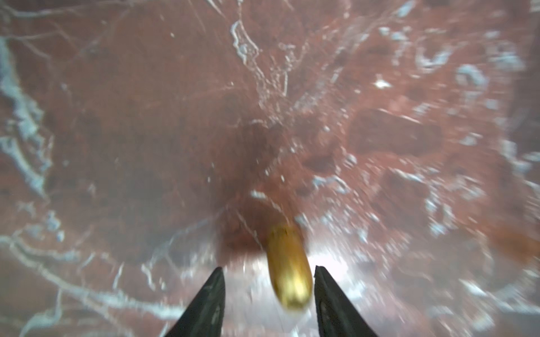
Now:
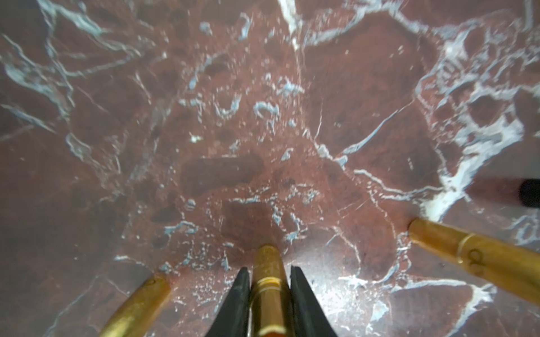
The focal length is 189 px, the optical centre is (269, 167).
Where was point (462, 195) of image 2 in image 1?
out of view
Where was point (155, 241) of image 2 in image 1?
[299, 189]
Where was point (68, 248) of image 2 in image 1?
[202, 165]
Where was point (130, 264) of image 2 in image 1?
[266, 204]
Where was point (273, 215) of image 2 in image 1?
[429, 201]
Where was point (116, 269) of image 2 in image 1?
[249, 205]
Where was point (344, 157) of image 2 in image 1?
[527, 164]
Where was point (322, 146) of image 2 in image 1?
[511, 143]
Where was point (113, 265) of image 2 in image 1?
[247, 200]
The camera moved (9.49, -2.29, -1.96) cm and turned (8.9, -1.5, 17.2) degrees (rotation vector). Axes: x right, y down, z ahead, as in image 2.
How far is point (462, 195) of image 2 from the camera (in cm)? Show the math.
Match in image 1: out of view, so can't triangulate
Depth: about 13.1 cm
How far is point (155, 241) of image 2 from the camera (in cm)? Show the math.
Match in image 1: (299, 189)
Lens distortion: small
Without the rotation = (299, 189) rotated by (-8.9, 1.5, -17.2) degrees = (315, 208)
Parallax in x = 315 - 155 = 160 px
Pixels from centre = 315 - 269 = 46 px
Depth = (focal length * move right - pixels from centre * move ahead) / parallax = (189 * 9.49 - 46 * (-1.96)) / 160 = (1793.61 - (-90.16)) / 160 = 1883.77 / 160 = 11.8 cm
